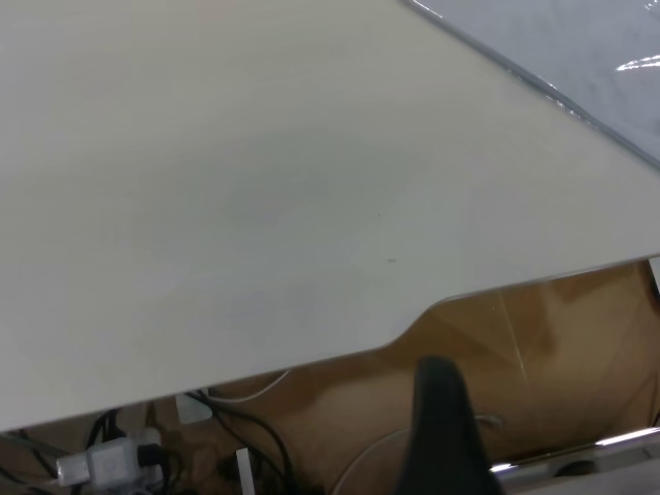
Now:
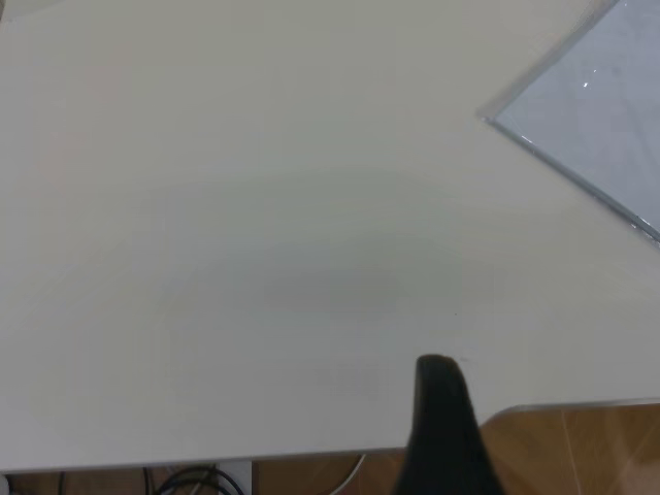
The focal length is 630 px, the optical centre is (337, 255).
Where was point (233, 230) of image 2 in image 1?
[130, 154]
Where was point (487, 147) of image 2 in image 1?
[393, 24]
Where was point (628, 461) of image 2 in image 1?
[553, 299]
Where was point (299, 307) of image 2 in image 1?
[217, 230]
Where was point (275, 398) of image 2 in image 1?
[207, 328]
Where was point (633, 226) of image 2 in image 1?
[547, 96]
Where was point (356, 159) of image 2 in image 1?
[253, 54]
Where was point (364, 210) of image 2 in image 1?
[271, 113]
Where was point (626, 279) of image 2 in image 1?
[543, 153]
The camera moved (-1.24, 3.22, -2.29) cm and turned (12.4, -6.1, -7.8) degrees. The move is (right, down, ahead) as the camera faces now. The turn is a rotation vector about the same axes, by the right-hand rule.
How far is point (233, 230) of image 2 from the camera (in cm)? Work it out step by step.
Match in image 1: (130, 154)
Lens distortion: small
Corrected for the turn = (130, 154) rotated by (-12.4, 6.1, 7.8) degrees = (210, 270)
Parallax in y = 270 - 230 = 40 px
Pixels from centre = 270 - 255 = 15 px
Depth = (focal length * move down - pixels from centre * move ahead) / parallax = (630 * 3.22 - 15 * (-2.29)) / 40 = (2028.6 - (-34.35)) / 40 = 2062.95 / 40 = 51.6 cm
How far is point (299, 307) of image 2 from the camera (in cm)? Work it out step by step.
Match in image 1: (217, 230)
Lens distortion: small
Corrected for the turn = (217, 230) rotated by (-12.4, 6.1, 7.8) degrees = (280, 355)
Parallax in y = 355 - 307 = 48 px
Pixels from centre = 355 - 255 = 100 px
Depth = (focal length * move down - pixels from centre * move ahead) / parallax = (630 * 3.22 - 100 * (-2.29)) / 48 = (2028.6 - (-229)) / 48 = 2257.6 / 48 = 47.0 cm
